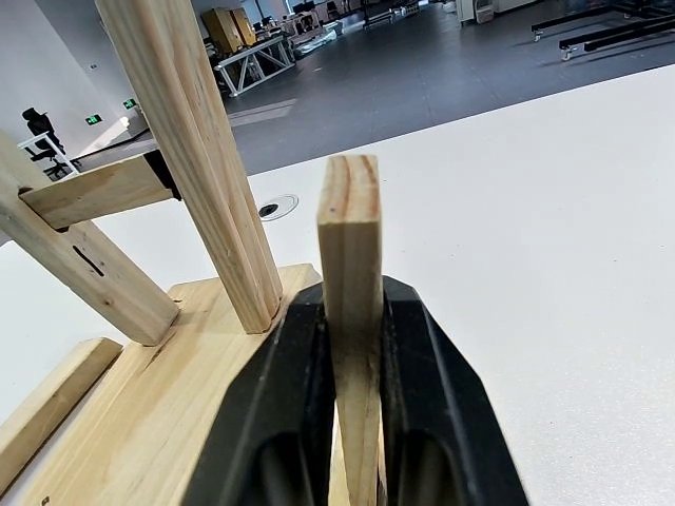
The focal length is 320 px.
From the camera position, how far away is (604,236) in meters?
0.220

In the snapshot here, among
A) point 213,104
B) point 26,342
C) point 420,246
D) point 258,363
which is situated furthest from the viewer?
point 26,342

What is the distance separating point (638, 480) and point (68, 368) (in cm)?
36.6

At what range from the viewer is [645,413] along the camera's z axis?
5.61 inches

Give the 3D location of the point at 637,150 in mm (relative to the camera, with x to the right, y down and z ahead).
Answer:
(246, -102, 272)

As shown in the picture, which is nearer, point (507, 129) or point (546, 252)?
point (546, 252)

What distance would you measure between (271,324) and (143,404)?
87mm

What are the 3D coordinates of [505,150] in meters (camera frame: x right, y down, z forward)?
(0.161, -0.124, 0.335)

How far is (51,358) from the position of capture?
308mm

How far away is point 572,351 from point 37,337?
0.492 m

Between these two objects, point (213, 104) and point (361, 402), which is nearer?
point (361, 402)

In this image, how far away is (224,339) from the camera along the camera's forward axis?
214 millimetres

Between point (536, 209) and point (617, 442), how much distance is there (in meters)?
0.176

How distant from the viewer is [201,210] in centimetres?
15.6

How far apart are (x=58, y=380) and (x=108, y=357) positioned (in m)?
0.035

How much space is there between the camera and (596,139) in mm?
302

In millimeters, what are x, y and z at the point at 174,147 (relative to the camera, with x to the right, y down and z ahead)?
(-76, -53, 139)

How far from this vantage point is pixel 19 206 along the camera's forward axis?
7.22 inches

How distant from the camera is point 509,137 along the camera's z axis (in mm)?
349

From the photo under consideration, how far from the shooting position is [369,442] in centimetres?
9.6

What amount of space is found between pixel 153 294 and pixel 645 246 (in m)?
0.342

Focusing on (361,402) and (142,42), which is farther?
(142,42)

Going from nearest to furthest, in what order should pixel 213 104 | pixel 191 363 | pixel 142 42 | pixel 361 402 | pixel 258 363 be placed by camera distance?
pixel 258 363, pixel 361 402, pixel 142 42, pixel 213 104, pixel 191 363
